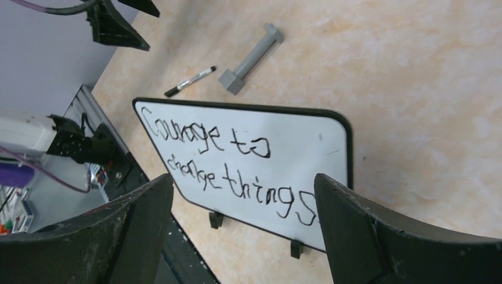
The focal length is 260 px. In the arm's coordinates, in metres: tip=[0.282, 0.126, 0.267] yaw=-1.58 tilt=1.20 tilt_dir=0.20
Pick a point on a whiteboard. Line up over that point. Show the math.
Whiteboard: at (244, 153)
Going straight down, the gripper lands at: (331, 201)
Gap right in the image ≈ -0.066 m
Gap up in the image ≈ 0.048 m
Image right, in the arm's axes = (cos(yaw), sin(yaw)) = (cos(-1.58), sin(-1.58)) = (-0.009, -1.000)
Image up, in the arm's axes = (-sin(yaw), cos(yaw)) = (1.000, -0.009)
Move = gap right × image right + gap up × image up = -0.066 × (-0.009, -1.000) + 0.048 × (1.000, -0.009) = (0.049, 0.066) m
Goal = tip + move = (0.282, 0.126) + (0.049, 0.066) = (0.331, 0.192) m
Distance to move = √(0.049² + 0.066²) = 0.082 m
Lined up before moving (within 0.02 m)? 0.082 ≥ 0.02, so no
